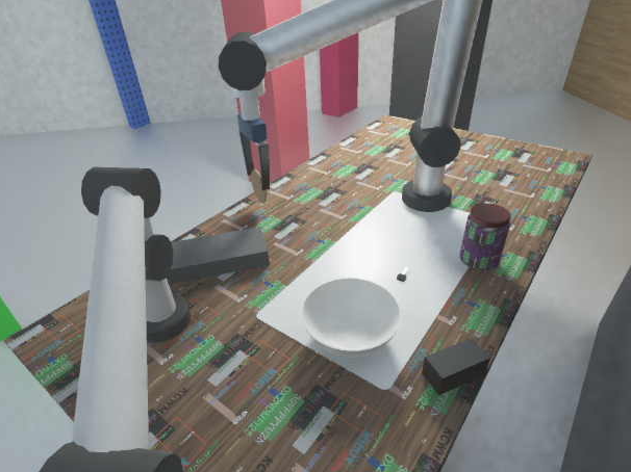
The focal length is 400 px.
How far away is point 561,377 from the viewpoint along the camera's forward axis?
1.39 metres

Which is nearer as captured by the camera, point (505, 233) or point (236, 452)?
point (236, 452)

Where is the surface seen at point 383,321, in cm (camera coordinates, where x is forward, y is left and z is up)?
(73.5, -12.5, -15.7)

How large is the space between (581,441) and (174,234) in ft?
6.40

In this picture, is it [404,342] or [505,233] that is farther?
[505,233]

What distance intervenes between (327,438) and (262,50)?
2.434 feet

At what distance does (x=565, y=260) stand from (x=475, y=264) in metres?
1.33

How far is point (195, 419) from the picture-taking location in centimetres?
61.8

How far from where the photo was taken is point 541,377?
4.567ft

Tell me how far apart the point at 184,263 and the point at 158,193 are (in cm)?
24.5

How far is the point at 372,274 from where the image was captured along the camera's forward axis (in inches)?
34.32

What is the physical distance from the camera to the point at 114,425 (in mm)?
331

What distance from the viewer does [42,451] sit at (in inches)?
49.35

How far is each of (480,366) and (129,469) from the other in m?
0.53

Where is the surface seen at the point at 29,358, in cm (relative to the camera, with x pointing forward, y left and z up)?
(72.9, 52.0, -22.3)

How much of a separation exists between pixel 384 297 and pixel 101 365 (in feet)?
1.63

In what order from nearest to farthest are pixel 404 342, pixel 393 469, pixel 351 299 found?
1. pixel 393 469
2. pixel 404 342
3. pixel 351 299

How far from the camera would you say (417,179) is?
106.1cm

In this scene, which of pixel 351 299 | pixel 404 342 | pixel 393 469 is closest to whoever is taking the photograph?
pixel 393 469

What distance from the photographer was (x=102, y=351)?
0.38 metres

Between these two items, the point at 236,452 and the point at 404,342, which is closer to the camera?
the point at 236,452

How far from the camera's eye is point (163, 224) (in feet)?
7.54

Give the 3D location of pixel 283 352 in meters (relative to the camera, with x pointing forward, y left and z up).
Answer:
(0.714, 0.056, -0.209)
